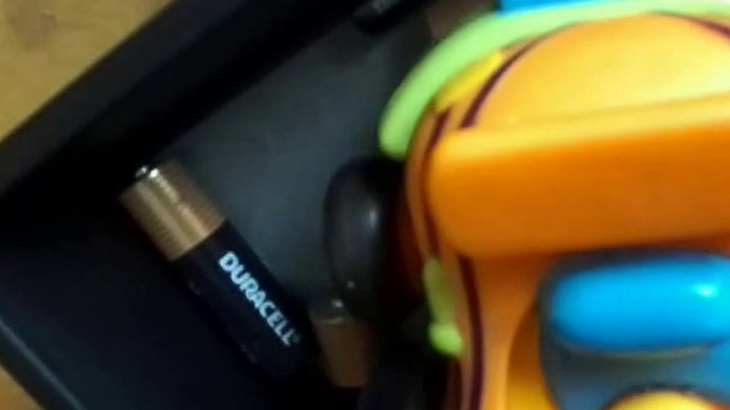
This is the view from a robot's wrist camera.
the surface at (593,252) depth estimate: 5.0 inches.
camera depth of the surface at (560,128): 4.6 inches.
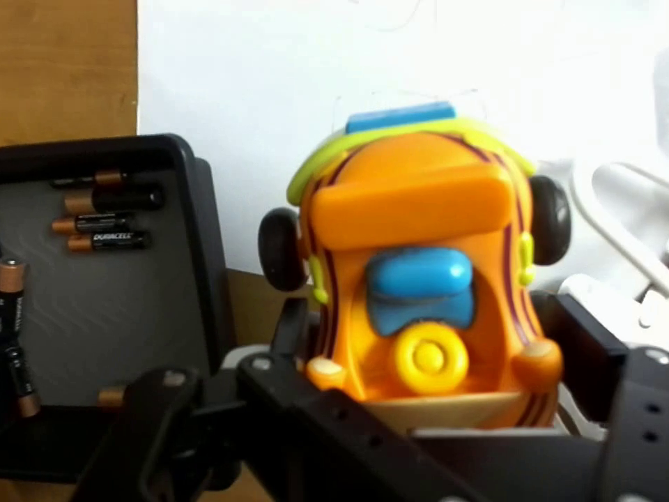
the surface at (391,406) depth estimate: 5.1 inches.
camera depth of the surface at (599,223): 8.6 inches.
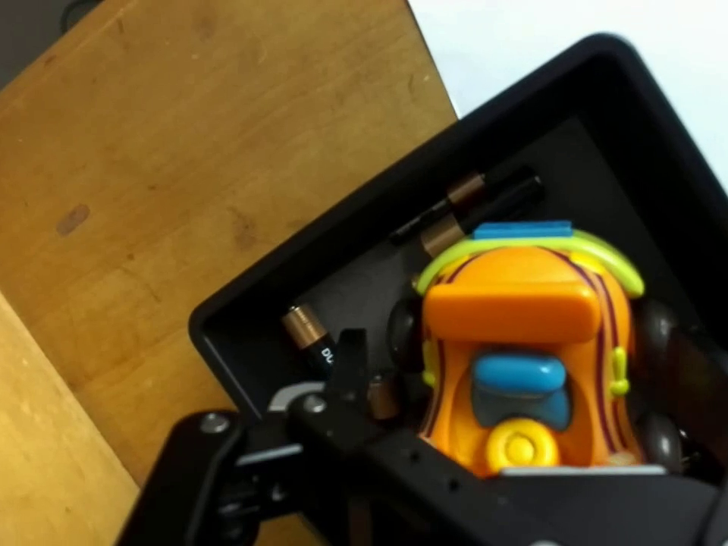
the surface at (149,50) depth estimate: 9.4 inches.
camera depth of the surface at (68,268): 10.8 inches.
